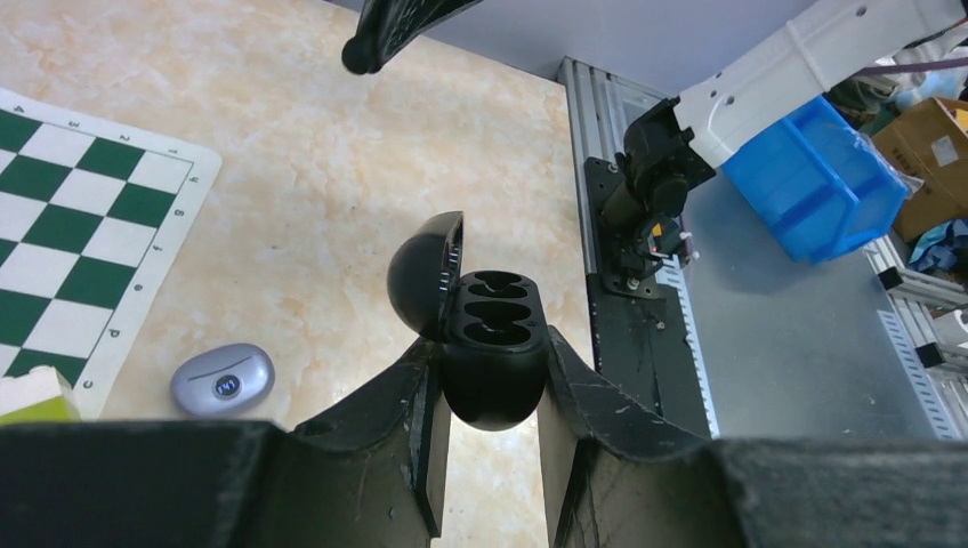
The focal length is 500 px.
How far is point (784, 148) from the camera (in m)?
0.648
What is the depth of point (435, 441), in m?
0.099
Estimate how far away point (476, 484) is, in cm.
37.6
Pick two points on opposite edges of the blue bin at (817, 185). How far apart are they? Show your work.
Actual size ≈ 19.0 cm
Edges: (767, 226), (871, 145)
Size in the image = √((871 − 767)² + (226 − 145)²) = 132 px
